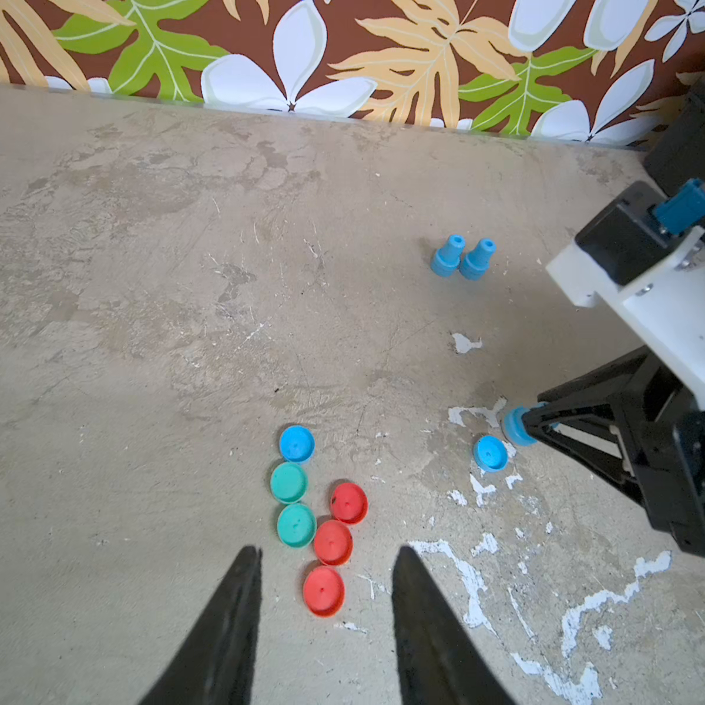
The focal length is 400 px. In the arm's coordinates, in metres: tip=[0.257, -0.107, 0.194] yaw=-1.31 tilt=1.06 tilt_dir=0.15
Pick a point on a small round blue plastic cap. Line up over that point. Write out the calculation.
Small round blue plastic cap: at (297, 442)
Where the gripper would land: (271, 604)
Error right in the image: about 0.011 m
Error up in the image: about 0.096 m
Image right, in the arm's axes = (cos(yaw), sin(yaw)) = (cos(-1.31), sin(-1.31)) = (0.258, -0.966)
Image up, in the arm's axes = (-sin(yaw), cos(yaw)) = (0.966, 0.258)
Move = error right * image right + error up * image up = 0.011 * (0.258, -0.966) + 0.096 * (0.966, 0.258) = (0.096, 0.014) m
Target = tip + move = (0.257, -0.107) + (0.096, 0.014) = (0.353, -0.093) m
Length of the move = sqrt(0.096^2 + 0.014^2) = 0.097 m
Lined up before the move (within 0.02 m)? 0.097 >= 0.02, so no
